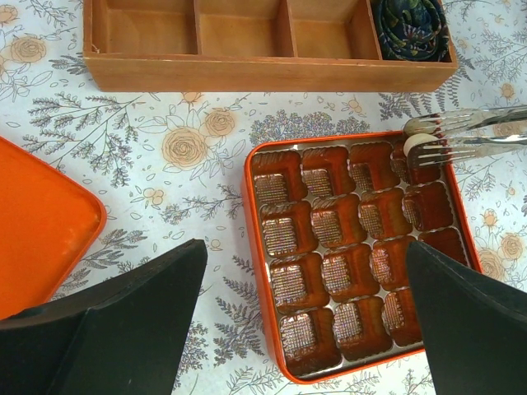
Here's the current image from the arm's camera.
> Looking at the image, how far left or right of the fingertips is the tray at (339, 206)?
1 inch right
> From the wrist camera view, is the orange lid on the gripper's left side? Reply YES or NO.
YES
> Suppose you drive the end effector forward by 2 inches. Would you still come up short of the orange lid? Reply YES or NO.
YES
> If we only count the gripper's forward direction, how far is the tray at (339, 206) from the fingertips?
5 inches
